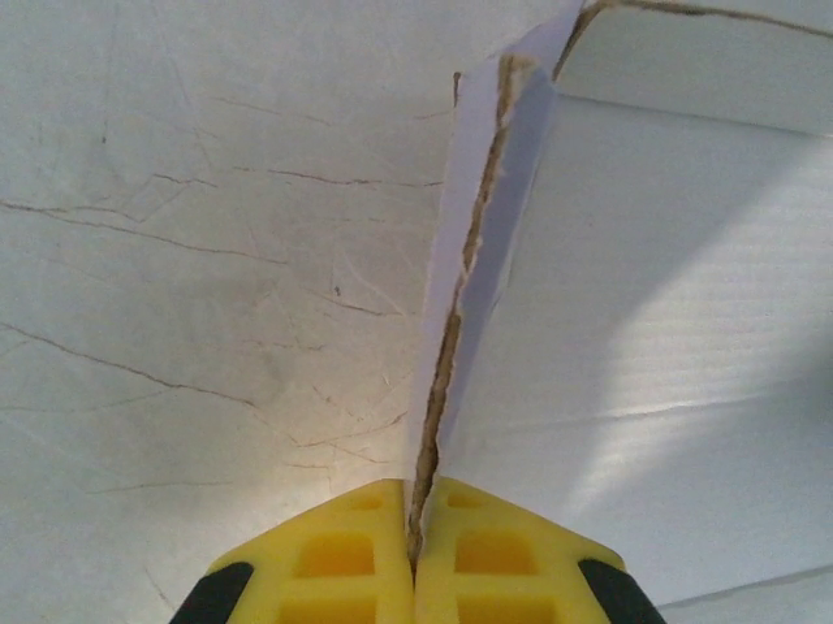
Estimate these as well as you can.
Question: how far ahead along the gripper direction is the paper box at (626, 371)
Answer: 3.6 cm

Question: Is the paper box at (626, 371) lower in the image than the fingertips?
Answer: No

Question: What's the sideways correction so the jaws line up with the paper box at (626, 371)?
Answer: Right by 5.2 cm

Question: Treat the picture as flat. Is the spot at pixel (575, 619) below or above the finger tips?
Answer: Below

